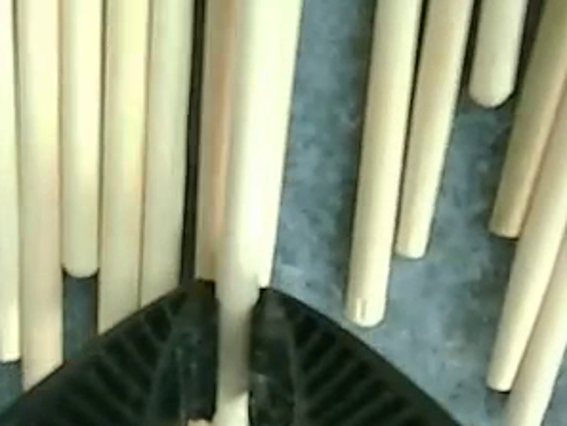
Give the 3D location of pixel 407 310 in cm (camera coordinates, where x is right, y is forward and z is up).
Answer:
(1.9, 13.2, -1.5)

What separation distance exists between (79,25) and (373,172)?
1.76 inches

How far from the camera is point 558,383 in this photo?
13.7cm

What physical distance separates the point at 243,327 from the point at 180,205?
0.064ft

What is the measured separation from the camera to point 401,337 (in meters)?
0.13

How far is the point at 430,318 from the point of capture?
133 mm

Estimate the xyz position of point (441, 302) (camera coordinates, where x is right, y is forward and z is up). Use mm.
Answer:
(24, 132, -14)

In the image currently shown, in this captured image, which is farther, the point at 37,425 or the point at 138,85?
the point at 138,85

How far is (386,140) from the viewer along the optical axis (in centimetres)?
11.9

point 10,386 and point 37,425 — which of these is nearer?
point 37,425

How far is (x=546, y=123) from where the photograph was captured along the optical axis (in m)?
0.12

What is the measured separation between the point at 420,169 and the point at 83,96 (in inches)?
1.88

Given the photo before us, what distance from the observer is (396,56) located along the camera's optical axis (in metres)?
0.11

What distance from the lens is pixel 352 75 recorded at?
11.8cm

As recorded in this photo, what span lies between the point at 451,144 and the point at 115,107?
0.156 ft

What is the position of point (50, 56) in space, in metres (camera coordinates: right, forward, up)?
(-0.031, 0.114, 0.021)

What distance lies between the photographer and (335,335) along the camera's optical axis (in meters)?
0.11

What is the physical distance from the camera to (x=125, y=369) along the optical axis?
0.348 feet

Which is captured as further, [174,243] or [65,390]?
[174,243]
